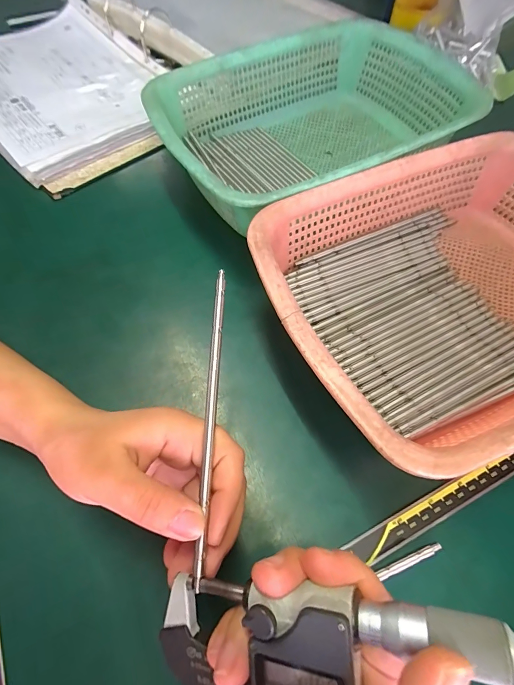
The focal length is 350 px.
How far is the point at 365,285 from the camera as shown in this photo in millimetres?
307

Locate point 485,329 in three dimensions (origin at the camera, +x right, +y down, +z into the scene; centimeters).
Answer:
(18.6, -1.1, 28.6)

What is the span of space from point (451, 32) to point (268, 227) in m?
0.480

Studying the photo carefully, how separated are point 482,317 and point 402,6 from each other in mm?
526

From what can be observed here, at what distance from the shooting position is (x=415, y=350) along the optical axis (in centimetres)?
27.3

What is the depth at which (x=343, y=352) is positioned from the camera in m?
0.269

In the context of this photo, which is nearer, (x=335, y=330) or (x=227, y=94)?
(x=335, y=330)

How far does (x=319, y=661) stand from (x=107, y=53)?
0.652 metres

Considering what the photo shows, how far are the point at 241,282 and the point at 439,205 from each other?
0.685 feet

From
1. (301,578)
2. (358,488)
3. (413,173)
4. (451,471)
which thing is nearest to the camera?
(301,578)

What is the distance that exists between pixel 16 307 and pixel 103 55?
1.288 feet

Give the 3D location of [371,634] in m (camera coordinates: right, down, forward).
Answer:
(0.042, 0.108, 0.130)

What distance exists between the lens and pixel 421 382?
25.9cm

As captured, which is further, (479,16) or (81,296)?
(479,16)

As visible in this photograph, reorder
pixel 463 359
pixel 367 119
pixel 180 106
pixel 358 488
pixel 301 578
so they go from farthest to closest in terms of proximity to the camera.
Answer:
pixel 367 119
pixel 180 106
pixel 463 359
pixel 358 488
pixel 301 578

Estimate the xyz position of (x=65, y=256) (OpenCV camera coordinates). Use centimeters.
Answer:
(-18.2, -8.2, 33.4)

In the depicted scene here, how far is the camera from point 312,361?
0.205 m

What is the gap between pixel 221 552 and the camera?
17.3 centimetres

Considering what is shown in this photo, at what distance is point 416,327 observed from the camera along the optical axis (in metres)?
0.286

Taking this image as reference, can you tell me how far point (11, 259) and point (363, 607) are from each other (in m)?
0.375

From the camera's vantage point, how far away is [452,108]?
14.15 inches

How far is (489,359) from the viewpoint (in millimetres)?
269

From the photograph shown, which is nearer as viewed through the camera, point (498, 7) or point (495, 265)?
point (495, 265)
